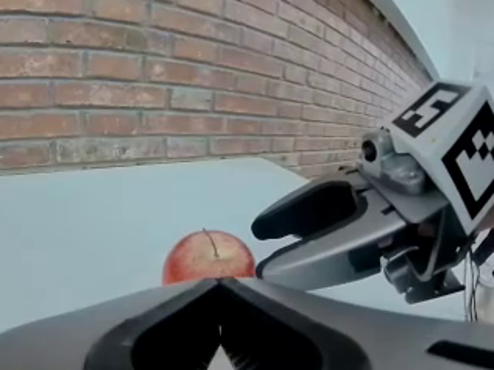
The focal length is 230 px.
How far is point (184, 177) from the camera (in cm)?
51.9
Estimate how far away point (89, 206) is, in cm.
35.1
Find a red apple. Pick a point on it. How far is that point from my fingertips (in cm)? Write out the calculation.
Where the fingertips would meet: pixel (236, 280), depth: about 11.0 cm
Red apple: pixel (206, 253), depth: about 17.6 cm
Ahead = object depth - fingertip depth = 17.6 - 11.0 = 6.6 cm
Right of the fingertips: about -1.9 cm
Down from the fingertips: about 1.0 cm
Total distance = sqrt(ahead^2 + right^2 + down^2) = sqrt(6.6^2 + (-1.9)^2 + 1.0^2) = 6.9 cm
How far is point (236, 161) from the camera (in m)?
0.680
